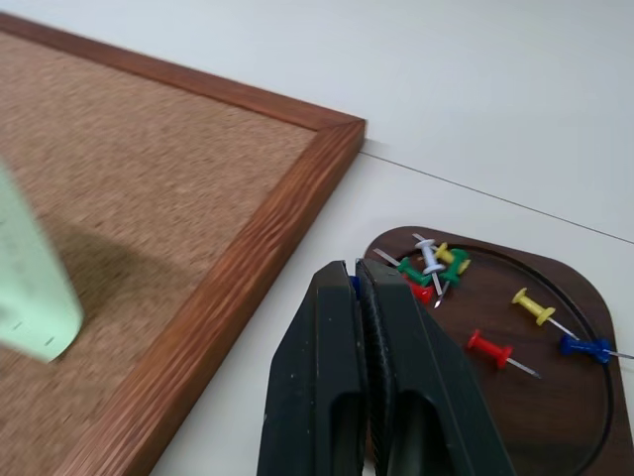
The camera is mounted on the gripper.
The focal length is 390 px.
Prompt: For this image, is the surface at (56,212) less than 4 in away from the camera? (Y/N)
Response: N

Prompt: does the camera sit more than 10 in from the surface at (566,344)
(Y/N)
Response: N

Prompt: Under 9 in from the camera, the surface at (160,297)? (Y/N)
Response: Y

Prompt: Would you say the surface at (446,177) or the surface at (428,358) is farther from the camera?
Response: The surface at (446,177)

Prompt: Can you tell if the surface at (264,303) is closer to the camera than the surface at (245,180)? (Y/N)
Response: Y

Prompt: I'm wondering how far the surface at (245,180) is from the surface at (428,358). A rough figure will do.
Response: 5 in

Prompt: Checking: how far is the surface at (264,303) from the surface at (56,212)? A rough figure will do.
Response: 4 in

